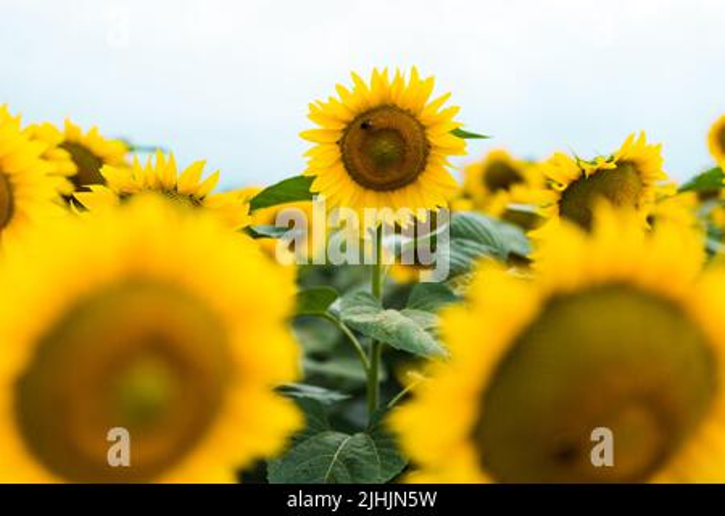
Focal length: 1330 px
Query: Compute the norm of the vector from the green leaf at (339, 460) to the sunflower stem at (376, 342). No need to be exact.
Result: 30 cm.
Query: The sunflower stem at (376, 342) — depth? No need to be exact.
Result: 186 cm.
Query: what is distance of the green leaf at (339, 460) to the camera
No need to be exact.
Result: 158 cm.
